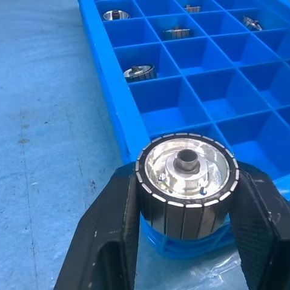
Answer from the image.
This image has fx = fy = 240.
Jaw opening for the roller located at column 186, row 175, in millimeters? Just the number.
33
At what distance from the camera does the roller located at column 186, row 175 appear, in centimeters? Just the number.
8.0
